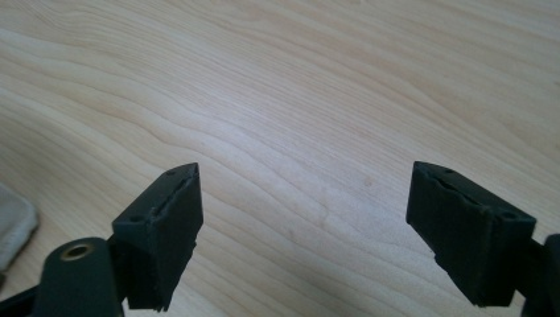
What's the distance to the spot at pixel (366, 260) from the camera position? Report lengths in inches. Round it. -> 6 in
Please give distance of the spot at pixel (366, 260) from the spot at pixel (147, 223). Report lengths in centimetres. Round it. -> 12 cm
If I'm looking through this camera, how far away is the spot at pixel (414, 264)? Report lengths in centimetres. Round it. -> 14 cm
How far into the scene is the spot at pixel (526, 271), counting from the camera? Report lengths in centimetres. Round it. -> 6 cm
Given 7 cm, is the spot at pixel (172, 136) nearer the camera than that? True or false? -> False
